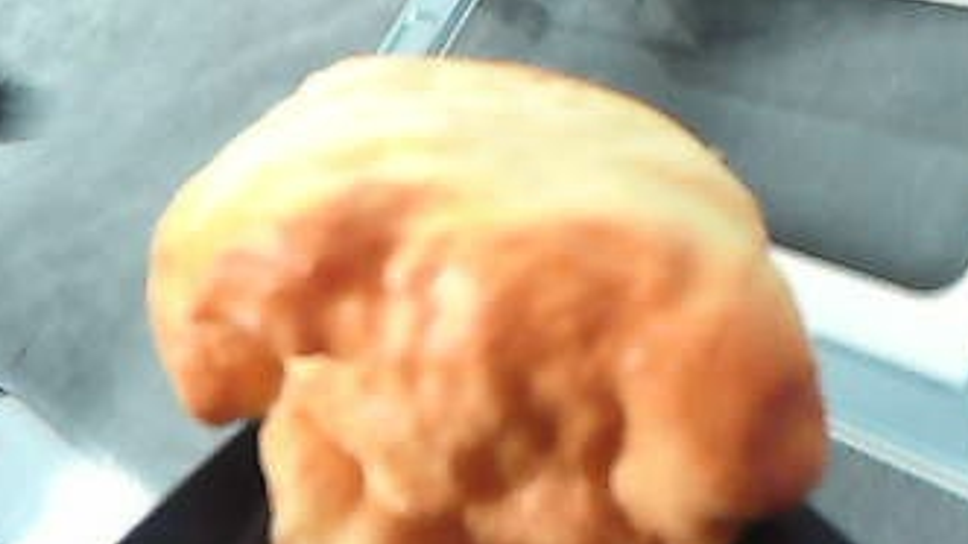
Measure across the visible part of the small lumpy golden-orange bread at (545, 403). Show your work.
True size ≈ 3.7 cm
Edge pixels: (269, 523), (790, 297)
Size in pixels = √((790 - 269)² + (523 - 297)²) = 568 px
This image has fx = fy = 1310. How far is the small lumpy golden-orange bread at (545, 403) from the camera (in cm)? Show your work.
Depth = focal length × true size / size in pixels = 1310 × 3.7 / 568 = 8.5 cm
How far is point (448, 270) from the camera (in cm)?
8.2
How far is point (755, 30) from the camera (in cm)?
47.3
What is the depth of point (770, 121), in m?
0.45
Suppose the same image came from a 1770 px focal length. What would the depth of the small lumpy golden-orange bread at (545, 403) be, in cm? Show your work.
Depth = focal length × true size / size in pixels = 1770 × 3.7 / 568 = 11.5 cm
